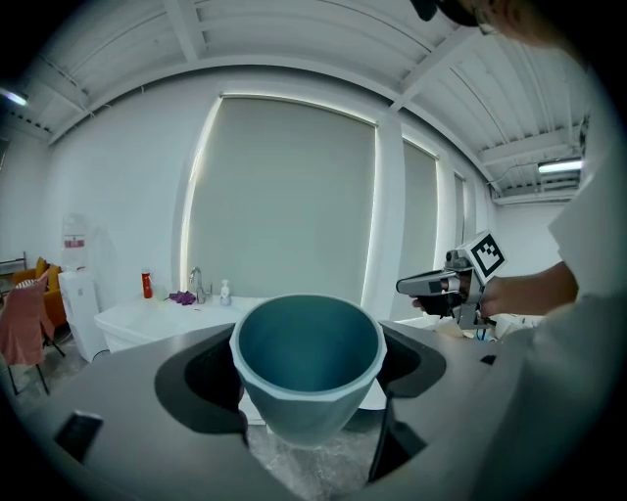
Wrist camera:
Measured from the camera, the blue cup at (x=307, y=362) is 10 centimetres away.
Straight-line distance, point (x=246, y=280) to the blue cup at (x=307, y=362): 111 centimetres.
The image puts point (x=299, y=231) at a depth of 114 centimetres.
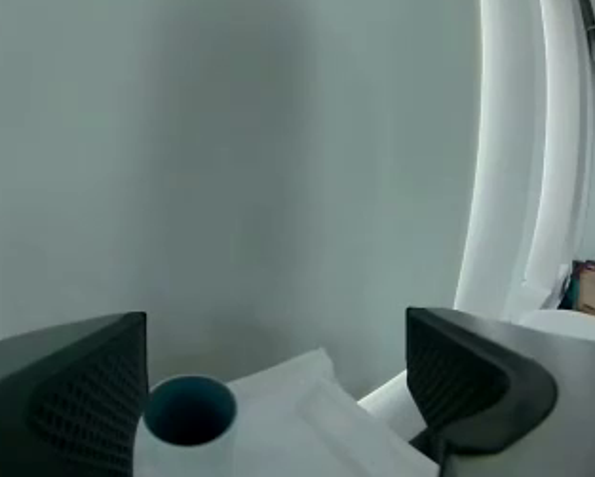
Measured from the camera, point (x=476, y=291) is 95 centimetres away.
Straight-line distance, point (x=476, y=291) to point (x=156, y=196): 104 centimetres.
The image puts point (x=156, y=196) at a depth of 37 centimetres.
